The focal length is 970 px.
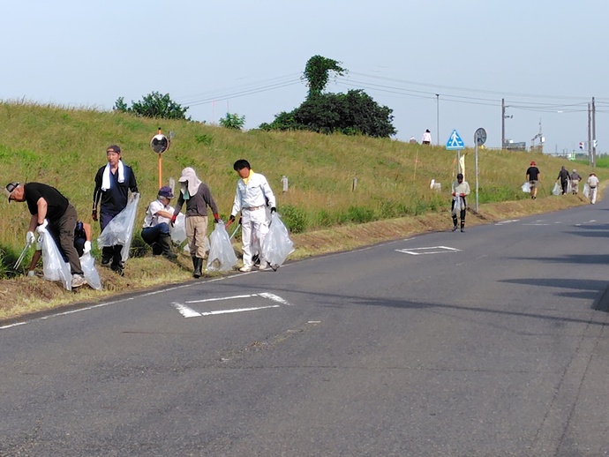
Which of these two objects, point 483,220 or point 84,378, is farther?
point 483,220

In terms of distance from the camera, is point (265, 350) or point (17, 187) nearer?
point (265, 350)

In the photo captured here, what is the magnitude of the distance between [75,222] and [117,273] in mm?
1632

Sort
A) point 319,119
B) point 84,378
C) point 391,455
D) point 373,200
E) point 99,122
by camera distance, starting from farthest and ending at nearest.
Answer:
point 319,119 > point 99,122 > point 373,200 > point 84,378 > point 391,455

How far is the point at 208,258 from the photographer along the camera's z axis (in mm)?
16500

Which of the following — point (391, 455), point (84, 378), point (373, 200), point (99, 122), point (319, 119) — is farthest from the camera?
point (319, 119)

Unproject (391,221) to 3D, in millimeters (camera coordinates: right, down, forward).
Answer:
(2584, -197, 28688)

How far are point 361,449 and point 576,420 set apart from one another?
1664 millimetres

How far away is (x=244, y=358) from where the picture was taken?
351 inches

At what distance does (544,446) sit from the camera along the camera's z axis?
19.6ft

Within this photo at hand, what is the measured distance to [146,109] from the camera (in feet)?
189

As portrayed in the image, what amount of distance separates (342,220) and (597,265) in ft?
33.9

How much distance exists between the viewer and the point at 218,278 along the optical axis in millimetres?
16219

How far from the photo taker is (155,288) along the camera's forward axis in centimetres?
1478

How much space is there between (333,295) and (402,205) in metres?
18.7

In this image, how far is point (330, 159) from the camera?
50125 mm

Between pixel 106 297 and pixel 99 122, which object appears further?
pixel 99 122

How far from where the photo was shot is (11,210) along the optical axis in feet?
62.6

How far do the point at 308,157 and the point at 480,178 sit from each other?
11.1 metres

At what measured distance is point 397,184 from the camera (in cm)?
4303

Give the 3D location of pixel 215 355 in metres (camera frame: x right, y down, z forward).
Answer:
(-0.84, 1.20, 9.11)

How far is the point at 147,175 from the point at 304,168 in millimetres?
13110

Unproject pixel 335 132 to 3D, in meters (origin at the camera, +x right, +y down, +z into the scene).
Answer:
(2.10, -6.42, 64.69)
